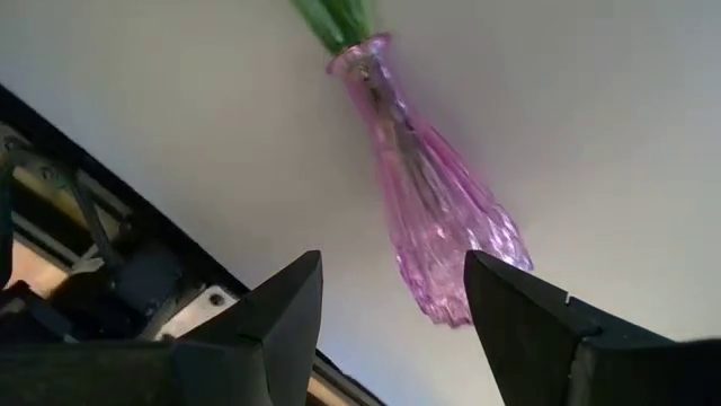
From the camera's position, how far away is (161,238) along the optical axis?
219 millimetres

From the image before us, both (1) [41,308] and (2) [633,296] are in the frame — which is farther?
(2) [633,296]

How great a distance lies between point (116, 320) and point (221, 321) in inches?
5.90

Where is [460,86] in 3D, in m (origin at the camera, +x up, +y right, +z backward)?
(0.064, 0.051, -0.201)

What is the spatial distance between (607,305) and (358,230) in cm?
20.1

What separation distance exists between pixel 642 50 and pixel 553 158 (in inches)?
2.77

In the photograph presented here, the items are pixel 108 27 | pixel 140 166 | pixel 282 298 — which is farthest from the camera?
pixel 140 166

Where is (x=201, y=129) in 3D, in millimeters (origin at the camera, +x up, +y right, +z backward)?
(42, -94, -206)

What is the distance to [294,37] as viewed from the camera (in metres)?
0.19

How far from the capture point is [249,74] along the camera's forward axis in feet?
0.64

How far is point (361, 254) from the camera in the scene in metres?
0.25

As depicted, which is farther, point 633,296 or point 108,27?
point 633,296

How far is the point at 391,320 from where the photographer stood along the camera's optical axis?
0.28 m

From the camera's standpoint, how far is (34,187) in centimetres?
21.0

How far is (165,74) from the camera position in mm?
193

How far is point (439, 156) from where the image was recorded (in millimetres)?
191

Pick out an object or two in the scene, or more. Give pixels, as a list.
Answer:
- pink glass vase (434,193)

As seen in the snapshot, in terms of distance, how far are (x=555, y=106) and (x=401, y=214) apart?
11.0 centimetres
